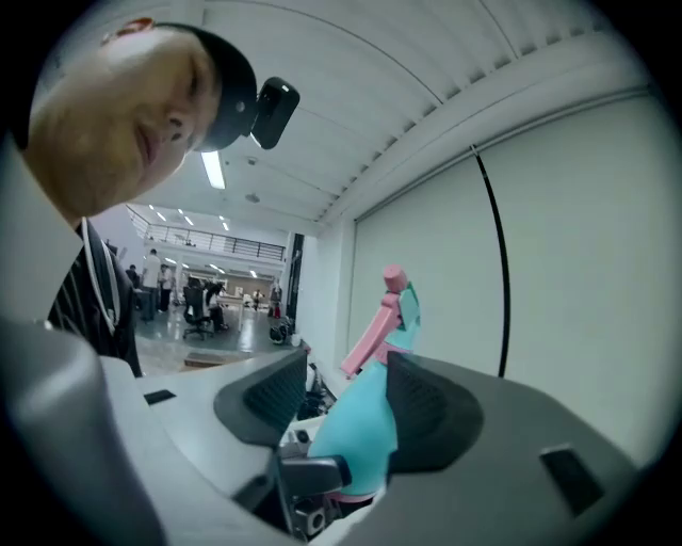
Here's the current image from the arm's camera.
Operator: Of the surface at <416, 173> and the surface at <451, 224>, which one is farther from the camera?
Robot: surface at <416, 173>
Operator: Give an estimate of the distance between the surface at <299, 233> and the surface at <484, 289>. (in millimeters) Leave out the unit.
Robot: 3209
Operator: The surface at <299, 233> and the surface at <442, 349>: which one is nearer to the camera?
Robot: surface at <442, 349>
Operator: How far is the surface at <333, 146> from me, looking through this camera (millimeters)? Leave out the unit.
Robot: 1453
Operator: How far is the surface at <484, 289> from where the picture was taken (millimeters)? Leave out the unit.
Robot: 819
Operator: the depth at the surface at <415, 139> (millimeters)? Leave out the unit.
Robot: 1123
